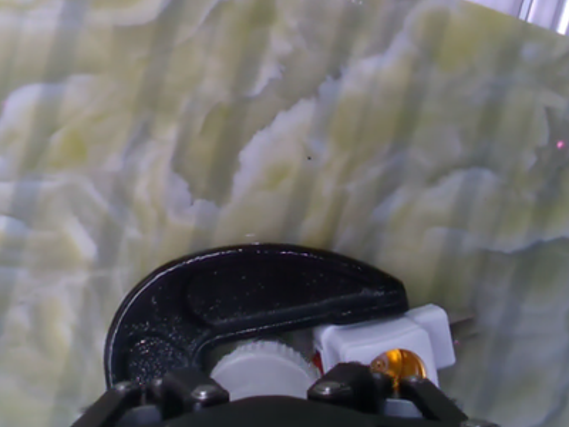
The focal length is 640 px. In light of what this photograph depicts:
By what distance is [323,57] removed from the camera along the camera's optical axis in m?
0.29

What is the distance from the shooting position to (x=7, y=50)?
27.2cm

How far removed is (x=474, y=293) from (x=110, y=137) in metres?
0.19

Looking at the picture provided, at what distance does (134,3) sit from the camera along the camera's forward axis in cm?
27.7

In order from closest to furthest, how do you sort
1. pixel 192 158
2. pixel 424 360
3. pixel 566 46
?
pixel 424 360 < pixel 192 158 < pixel 566 46

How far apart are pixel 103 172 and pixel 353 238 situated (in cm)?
11.9

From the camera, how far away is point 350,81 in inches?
11.67

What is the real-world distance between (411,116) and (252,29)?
0.278ft

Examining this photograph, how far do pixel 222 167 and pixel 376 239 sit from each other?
8.1 cm

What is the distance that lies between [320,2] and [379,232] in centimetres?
11.0

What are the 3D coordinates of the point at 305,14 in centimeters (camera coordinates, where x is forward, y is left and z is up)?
(29.0, -0.9, 9.0)

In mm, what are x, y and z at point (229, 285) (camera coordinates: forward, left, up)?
(283, 24, -32)

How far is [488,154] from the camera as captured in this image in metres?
0.31

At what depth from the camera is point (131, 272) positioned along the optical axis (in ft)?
0.96

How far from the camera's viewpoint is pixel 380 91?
0.30 meters

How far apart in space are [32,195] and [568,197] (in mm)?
254

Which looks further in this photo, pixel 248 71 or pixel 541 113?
pixel 541 113

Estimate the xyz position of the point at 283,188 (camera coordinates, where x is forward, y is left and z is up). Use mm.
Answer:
(298, 0, 12)

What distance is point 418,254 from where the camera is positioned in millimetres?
312

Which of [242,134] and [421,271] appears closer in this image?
[242,134]

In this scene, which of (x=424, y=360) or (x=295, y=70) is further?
(x=295, y=70)

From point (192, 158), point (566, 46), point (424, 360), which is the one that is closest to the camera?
point (424, 360)

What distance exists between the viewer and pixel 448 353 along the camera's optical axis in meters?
0.30
